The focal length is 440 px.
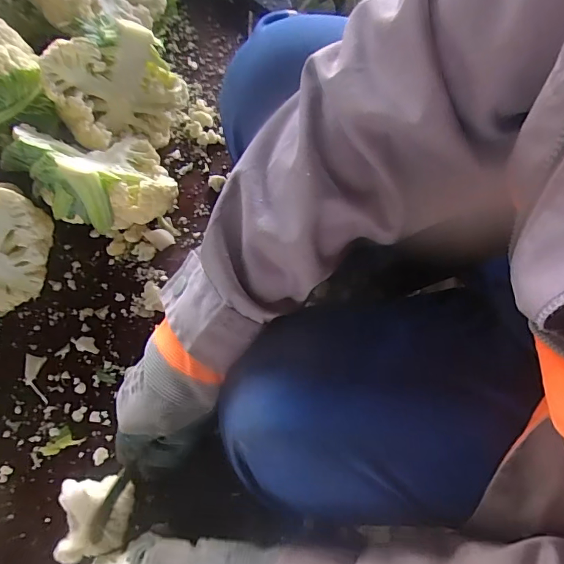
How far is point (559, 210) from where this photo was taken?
0.189 m

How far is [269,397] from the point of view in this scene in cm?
29.7

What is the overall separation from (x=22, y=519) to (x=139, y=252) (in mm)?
247

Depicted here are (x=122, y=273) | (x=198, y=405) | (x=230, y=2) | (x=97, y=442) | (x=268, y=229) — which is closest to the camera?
(x=268, y=229)

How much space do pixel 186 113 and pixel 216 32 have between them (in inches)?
4.74

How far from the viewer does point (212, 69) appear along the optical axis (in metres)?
0.502

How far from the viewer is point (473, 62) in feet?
0.653

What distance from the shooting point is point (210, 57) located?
1.660 ft

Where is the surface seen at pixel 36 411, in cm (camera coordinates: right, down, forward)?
(-21.7, 11.5, 39.1)

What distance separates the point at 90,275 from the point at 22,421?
0.141m

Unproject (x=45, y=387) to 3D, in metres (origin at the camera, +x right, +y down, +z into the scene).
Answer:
(-0.212, 0.094, 0.397)

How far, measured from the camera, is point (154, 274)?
1.411 ft

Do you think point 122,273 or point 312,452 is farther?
point 122,273

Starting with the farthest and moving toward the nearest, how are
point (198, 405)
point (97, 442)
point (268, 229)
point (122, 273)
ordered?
point (122, 273), point (97, 442), point (198, 405), point (268, 229)

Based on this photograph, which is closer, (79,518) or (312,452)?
(312,452)

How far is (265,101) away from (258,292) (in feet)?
0.545

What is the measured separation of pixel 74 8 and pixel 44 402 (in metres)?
0.372

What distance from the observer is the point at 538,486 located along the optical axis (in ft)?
0.950

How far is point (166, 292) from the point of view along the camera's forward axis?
346 millimetres

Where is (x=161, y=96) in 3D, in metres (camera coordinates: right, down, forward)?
(-0.119, -0.182, 0.435)

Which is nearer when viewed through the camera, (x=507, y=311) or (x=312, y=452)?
(x=312, y=452)

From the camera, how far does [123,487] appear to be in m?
0.356

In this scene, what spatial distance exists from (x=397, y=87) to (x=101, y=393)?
34.4cm
